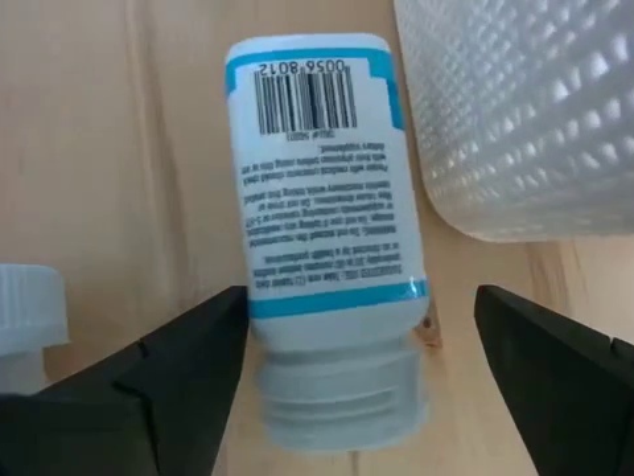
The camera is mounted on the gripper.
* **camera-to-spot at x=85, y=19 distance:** 132 millimeters.
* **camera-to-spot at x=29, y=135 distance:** 127 millimeters.
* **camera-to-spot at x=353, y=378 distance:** 87 millimeters.
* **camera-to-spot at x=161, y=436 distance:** 63 millimeters.
